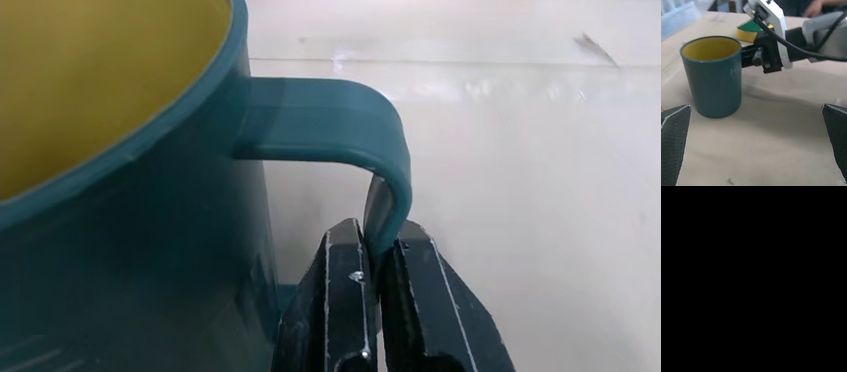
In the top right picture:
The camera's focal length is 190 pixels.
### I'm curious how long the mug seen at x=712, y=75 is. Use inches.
At full length, the mug seen at x=712, y=75 measures close to 4.5 inches.

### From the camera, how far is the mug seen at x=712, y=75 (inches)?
As far as I can tell, the mug seen at x=712, y=75 is 8.9 inches from the camera.

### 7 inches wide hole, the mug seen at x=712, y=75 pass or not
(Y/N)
Y

